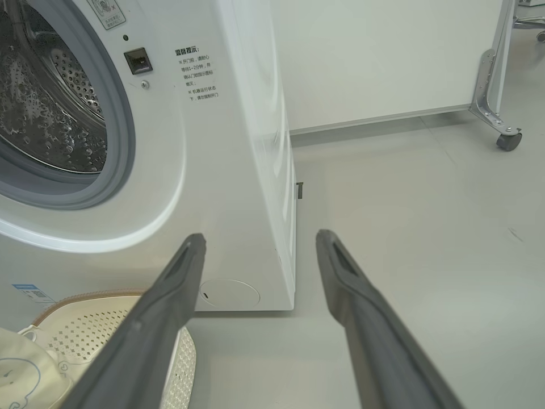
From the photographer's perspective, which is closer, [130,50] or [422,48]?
[130,50]

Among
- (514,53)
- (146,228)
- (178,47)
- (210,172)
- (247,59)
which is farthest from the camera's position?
(514,53)

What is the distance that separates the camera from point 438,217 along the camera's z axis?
644mm

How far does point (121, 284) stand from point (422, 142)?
2.916ft

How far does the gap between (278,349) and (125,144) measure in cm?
39.8

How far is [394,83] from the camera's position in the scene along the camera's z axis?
0.84m

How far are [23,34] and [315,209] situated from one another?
0.72 m

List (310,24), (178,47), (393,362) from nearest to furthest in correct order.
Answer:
1. (393,362)
2. (178,47)
3. (310,24)

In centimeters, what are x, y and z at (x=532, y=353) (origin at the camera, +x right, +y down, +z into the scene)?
(37.8, 21.6, 40.9)

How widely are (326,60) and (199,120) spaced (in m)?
0.66

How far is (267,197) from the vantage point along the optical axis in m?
0.34

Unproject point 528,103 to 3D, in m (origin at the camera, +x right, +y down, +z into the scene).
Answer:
(0.841, -0.332, 0.933)

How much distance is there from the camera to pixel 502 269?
1.710 ft

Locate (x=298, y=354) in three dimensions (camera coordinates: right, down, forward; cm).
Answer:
(4.3, 24.7, 47.0)

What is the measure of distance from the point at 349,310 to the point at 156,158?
312 mm

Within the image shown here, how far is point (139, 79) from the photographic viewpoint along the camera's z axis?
273mm

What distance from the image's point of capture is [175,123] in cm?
29.4

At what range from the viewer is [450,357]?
0.43m

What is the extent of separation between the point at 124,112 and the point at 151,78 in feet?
0.18

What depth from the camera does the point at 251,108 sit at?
289 millimetres

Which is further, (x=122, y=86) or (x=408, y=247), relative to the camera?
(x=408, y=247)

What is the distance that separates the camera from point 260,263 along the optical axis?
42.1 cm

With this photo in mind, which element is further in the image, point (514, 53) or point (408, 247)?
point (514, 53)
